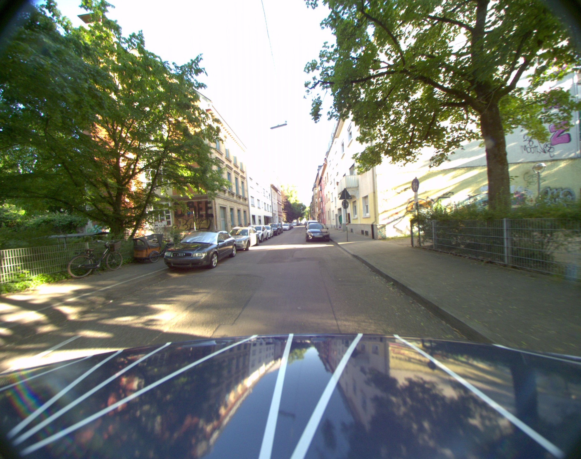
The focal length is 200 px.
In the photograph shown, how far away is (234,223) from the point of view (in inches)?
862

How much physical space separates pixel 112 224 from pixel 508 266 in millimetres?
15567

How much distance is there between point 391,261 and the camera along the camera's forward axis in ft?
24.3

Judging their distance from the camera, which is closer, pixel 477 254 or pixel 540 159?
pixel 477 254

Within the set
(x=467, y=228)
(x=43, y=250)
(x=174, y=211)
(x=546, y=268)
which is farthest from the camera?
(x=174, y=211)

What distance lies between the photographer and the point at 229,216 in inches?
801

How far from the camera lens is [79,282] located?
6.51 meters

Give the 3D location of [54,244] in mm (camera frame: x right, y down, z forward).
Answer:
(-9349, 488, 8039)

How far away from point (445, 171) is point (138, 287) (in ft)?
51.6

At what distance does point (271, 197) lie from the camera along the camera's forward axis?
155ft

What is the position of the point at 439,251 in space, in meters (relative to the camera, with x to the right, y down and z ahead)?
(4.96, 0.66, 6.83)

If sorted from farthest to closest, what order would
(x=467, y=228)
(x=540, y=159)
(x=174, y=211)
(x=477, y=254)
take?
(x=174, y=211)
(x=540, y=159)
(x=477, y=254)
(x=467, y=228)

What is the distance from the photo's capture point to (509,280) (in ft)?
14.5

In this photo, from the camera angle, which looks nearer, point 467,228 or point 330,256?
point 467,228

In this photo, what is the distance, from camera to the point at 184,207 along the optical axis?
14938 millimetres

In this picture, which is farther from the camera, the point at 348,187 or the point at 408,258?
the point at 348,187

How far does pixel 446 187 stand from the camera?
11.9 meters

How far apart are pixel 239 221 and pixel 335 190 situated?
1360 centimetres

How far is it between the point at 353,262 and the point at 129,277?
8417mm

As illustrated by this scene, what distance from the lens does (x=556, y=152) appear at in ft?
37.9

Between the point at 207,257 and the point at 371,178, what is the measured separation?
36.2ft

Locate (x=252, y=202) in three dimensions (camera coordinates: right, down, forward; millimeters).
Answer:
(-5746, -4279, 30111)

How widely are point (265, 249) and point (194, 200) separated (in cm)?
811
